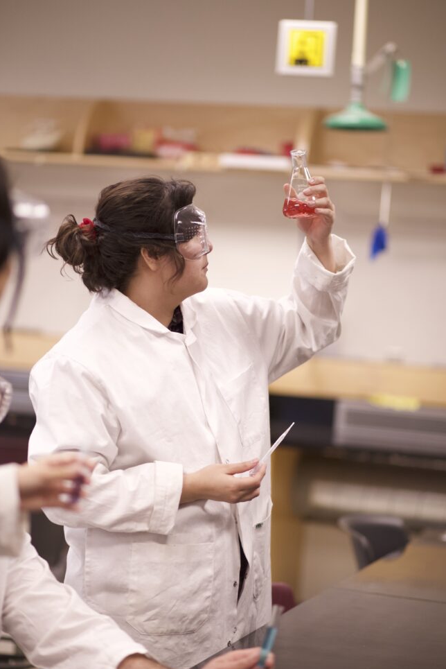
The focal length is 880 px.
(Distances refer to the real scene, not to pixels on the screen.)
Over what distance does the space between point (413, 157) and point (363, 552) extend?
300 cm

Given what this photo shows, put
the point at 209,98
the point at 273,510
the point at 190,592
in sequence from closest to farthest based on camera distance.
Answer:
the point at 190,592
the point at 273,510
the point at 209,98

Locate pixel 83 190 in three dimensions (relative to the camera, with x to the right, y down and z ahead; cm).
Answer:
(-91, -94, 577)

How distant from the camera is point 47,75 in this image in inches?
229

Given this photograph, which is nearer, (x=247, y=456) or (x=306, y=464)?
(x=247, y=456)

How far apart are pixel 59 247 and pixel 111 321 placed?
22 cm

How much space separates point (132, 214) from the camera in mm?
2001

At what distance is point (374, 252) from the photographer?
14.8ft

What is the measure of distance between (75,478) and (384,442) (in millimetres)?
3788

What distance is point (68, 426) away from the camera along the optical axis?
72.0 inches

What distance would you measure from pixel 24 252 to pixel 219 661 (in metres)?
0.72

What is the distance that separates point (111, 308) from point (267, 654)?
94 centimetres

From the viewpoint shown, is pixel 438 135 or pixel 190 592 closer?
pixel 190 592

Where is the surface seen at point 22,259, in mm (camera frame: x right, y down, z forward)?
(-246, -92, 1082)

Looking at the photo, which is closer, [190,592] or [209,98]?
[190,592]

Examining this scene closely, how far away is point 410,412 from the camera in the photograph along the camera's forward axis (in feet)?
15.1

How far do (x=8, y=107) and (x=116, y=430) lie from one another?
175 inches

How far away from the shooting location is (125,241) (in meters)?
2.01

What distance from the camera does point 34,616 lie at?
155 cm

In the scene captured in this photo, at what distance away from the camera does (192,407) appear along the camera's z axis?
6.52 feet

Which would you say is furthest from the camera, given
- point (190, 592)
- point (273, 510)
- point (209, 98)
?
point (209, 98)

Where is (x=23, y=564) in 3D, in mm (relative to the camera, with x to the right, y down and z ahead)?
(-363, 418, 1607)

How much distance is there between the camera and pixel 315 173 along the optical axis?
16.7 feet
